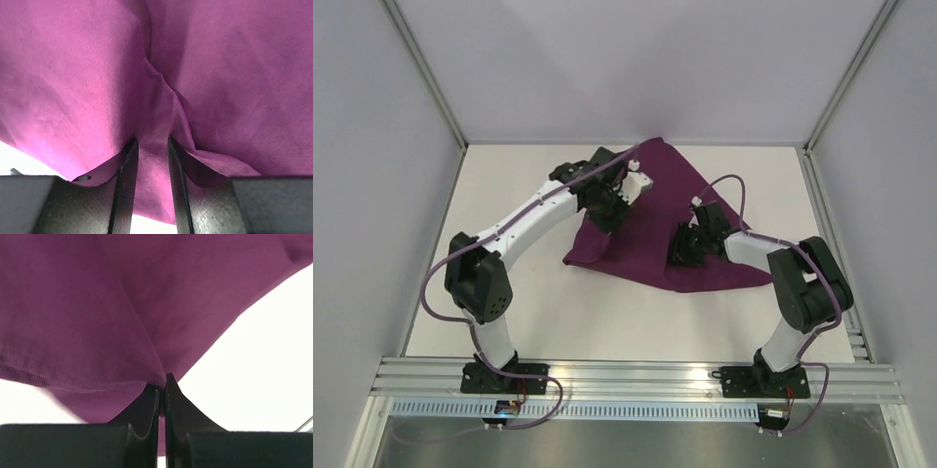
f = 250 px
Q: Looking at this photo, what's the depth of the cloth at <85, 286> in centimeters?
A: 19.9 centimetres
Q: Depth of the spot at <35, 266> from the viewer in centimeters?
A: 19.2 centimetres
Q: Determine the distance from the cloth at <85, 286> to the spot at <35, 266>. Use centimeters.
A: 4.0 centimetres
Q: In this photo, does the spot at <221, 381> lie less than 25 centimetres from the point the shot was taken from? Reply YES or NO.
A: NO
